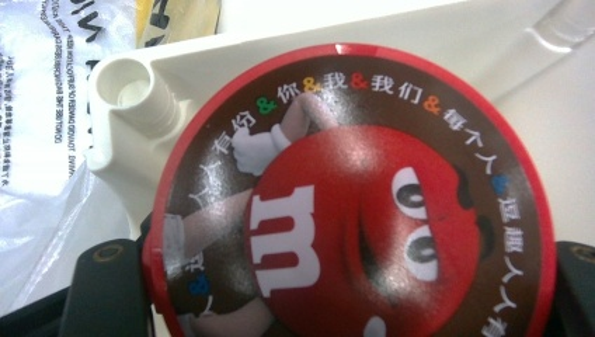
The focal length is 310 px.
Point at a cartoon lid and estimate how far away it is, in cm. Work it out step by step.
Pixel: (352, 215)
Edges: (159, 190), (542, 190)
Apparent size = 542 - 159 = 383 px
Physical size: about 8.1 cm
Distance from the camera = focal length * physical size / apparent size = 310 * 8.1 / 383 = 6.6 cm
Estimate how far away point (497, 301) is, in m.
0.062
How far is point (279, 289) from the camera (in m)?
0.064
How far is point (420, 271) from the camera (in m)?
0.063
